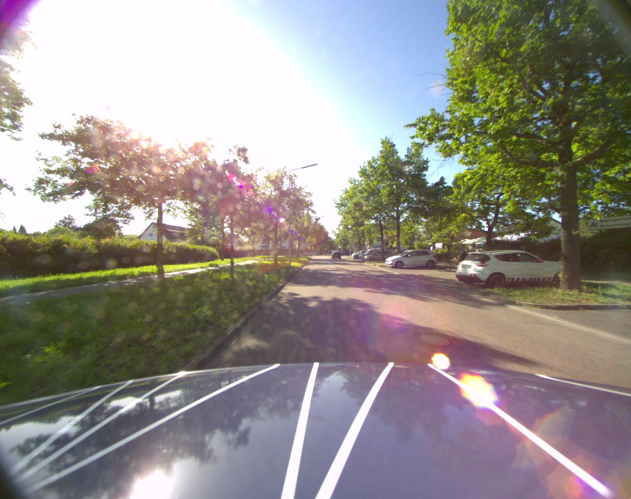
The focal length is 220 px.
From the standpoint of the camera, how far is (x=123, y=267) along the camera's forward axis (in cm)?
1719

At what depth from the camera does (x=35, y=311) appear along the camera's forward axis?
16.7ft

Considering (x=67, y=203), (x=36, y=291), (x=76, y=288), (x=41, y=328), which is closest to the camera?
(x=41, y=328)

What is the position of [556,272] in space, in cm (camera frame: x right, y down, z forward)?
(926, 80, 857)

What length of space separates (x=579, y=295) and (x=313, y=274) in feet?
40.5

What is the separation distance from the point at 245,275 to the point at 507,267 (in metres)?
12.5

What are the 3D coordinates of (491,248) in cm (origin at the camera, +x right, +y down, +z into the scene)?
(1564, -32, 1984)

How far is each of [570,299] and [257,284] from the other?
10591 millimetres

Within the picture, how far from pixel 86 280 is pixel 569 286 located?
18.6 meters

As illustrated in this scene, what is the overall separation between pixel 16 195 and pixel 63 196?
515 centimetres

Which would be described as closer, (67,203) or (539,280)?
(539,280)

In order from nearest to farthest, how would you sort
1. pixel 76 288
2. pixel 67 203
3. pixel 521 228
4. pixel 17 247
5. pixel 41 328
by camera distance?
pixel 41 328 < pixel 76 288 < pixel 17 247 < pixel 67 203 < pixel 521 228

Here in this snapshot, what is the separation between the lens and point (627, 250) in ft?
35.5

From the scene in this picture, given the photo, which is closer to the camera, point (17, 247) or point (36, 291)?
point (36, 291)

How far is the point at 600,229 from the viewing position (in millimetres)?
12278

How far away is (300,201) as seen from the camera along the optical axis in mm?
19634

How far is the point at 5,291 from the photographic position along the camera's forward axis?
699 cm

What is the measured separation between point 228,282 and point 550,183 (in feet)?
38.7

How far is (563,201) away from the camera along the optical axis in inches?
275

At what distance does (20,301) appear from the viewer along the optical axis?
6.57m

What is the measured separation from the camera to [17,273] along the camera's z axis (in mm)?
11506

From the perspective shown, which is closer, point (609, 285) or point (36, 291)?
point (36, 291)

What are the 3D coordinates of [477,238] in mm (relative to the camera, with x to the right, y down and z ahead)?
(21042, -1732, 29009)
